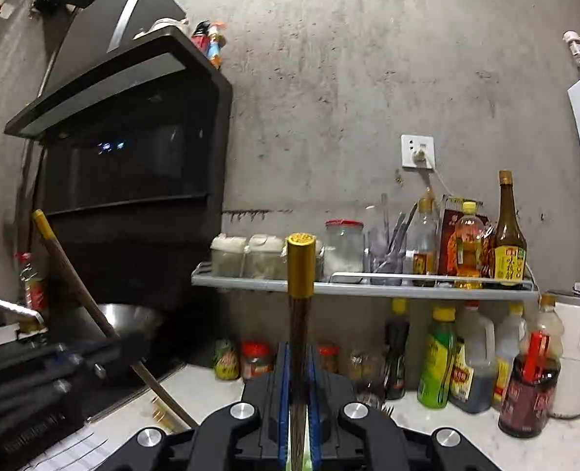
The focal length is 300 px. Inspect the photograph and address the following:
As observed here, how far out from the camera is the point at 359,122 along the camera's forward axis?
28.86 inches

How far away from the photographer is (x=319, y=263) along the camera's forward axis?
654 mm

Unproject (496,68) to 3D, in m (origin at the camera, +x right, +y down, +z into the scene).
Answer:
(0.601, -0.528, 0.637)

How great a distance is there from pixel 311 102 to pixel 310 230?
0.356 meters

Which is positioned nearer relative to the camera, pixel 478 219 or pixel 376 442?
pixel 376 442

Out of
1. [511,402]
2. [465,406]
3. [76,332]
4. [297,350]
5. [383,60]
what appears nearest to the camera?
[297,350]

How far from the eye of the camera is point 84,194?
886 millimetres

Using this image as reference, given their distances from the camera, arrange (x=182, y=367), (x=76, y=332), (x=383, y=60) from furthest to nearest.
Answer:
(x=182, y=367)
(x=383, y=60)
(x=76, y=332)

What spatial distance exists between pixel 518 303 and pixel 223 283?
69.8 centimetres

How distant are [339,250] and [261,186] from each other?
0.933ft

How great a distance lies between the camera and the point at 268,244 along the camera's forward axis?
66.3 cm

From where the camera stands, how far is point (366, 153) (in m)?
0.726

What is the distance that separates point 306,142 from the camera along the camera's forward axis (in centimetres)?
76.5

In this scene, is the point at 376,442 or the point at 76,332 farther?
the point at 76,332

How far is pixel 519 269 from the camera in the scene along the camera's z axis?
503 millimetres

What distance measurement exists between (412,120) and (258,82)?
44.6cm

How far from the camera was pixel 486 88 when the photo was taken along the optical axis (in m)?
0.647

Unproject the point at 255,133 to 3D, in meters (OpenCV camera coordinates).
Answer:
(-0.096, -0.285, 0.801)

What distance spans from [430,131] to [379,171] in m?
0.183

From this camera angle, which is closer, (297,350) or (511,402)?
(297,350)

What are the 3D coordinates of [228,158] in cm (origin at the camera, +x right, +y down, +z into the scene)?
(-17.3, -22.1, 81.7)

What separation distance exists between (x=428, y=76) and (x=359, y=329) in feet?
2.356

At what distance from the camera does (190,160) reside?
77.2 centimetres
